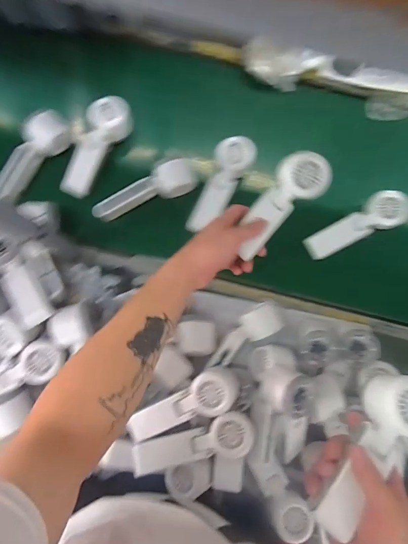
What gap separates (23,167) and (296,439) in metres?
0.605

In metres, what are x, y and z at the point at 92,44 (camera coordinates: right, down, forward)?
(-0.239, -0.487, 0.785)

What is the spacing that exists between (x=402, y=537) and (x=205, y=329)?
0.326 m

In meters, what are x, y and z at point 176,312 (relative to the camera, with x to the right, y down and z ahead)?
(-0.031, 0.046, 0.415)

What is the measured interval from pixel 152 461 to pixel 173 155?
2.401 feet

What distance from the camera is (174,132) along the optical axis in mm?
930

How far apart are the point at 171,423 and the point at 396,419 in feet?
0.946

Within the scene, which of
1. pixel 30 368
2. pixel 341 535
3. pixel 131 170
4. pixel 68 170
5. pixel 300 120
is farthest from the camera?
pixel 300 120

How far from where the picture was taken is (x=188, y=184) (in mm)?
609

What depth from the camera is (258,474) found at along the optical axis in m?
0.534

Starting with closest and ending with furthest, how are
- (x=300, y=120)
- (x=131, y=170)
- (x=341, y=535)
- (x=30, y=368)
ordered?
(x=341, y=535)
(x=30, y=368)
(x=131, y=170)
(x=300, y=120)

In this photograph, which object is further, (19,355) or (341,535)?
(19,355)

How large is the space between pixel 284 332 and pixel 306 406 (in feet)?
0.377

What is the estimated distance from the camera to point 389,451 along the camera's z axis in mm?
351

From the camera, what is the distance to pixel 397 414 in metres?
0.347

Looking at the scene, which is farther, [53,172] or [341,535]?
[53,172]

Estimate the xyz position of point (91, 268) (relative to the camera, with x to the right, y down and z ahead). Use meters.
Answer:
(-0.178, -0.006, 0.578)

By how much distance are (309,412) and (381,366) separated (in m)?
0.139

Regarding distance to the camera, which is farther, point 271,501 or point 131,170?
point 131,170

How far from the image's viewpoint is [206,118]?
917mm

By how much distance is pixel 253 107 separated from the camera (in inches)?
35.14

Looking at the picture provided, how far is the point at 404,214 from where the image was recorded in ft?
1.943

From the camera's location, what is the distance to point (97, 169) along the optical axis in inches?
24.37
